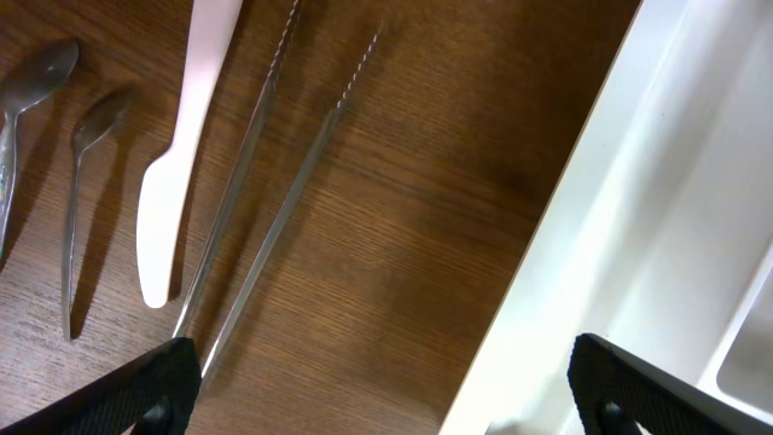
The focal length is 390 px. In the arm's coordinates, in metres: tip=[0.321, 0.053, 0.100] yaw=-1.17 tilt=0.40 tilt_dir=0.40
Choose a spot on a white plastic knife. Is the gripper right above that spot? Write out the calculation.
White plastic knife: pixel (157, 243)
Going straight down, the gripper lands at: (385, 271)
Gap right in the picture ≈ -0.115 m
Gap up in the picture ≈ 0.013 m
Picture right, in the arm's axes = (cos(yaw), sin(yaw)) = (cos(-1.17), sin(-1.17)) = (0.390, -0.921)
Picture up, in the arm's axes = (-sin(yaw), cos(yaw)) = (0.921, 0.390)
Move = gap right × picture right + gap up × picture up = -0.115 × (0.390, -0.921) + 0.013 × (0.921, 0.390) = (-0.033, 0.111) m
Target = tip + move = (0.321, 0.053) + (-0.033, 0.111) = (0.288, 0.164) m
Distance to move = √((-0.033)² + 0.111²) = 0.116 m
Lined up (within 0.02 m)? 0.116 ≥ 0.02, so no
